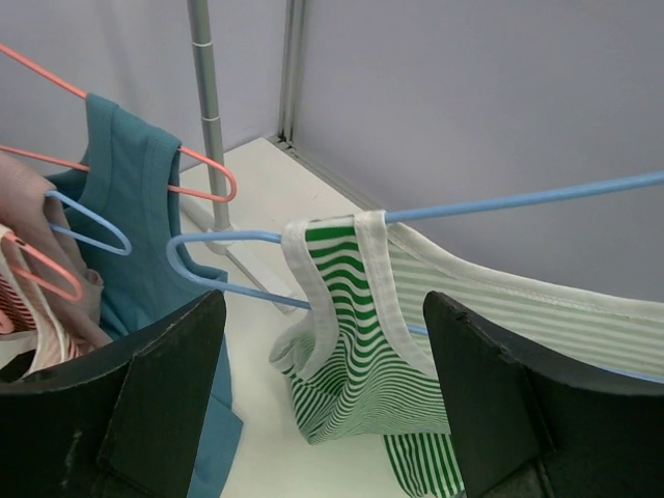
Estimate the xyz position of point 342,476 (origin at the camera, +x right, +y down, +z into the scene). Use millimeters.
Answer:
(12, 280, 502)

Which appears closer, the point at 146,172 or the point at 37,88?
the point at 146,172

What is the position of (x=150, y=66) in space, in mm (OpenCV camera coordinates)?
(-285, -290, 626)

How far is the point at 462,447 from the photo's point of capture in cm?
11.3

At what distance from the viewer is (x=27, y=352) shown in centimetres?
32.8

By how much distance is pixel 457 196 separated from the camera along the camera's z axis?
29.63 inches

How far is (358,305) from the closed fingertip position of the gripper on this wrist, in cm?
4.1

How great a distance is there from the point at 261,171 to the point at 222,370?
44.6 cm

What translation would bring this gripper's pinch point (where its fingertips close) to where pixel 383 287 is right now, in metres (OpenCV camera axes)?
(0.024, -0.004, 0.027)

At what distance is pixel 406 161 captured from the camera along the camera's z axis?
2.583ft

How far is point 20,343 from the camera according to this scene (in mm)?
322

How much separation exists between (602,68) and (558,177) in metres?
0.16

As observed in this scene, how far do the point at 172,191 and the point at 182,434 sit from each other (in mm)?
249

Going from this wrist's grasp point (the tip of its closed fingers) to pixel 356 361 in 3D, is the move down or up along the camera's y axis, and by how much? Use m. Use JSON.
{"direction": "down", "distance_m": 0.042}

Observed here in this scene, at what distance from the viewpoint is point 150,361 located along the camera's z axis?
8.8 cm

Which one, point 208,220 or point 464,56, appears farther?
point 208,220

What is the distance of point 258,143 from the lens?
35.73 inches

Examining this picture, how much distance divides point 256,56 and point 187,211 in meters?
0.33

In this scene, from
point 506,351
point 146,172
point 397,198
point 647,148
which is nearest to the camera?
point 506,351

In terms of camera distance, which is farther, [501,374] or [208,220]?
[208,220]

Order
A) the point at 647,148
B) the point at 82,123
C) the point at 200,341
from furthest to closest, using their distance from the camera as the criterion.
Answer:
the point at 82,123 → the point at 647,148 → the point at 200,341

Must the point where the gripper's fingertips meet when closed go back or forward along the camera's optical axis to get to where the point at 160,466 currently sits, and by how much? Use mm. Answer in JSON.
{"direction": "back", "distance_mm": 56}

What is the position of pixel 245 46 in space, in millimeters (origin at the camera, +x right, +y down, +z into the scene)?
(-162, -381, 740)

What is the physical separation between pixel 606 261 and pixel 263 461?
0.58m

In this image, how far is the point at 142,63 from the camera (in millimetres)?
613

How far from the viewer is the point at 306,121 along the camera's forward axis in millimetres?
920

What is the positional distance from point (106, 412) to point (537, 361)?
84 millimetres
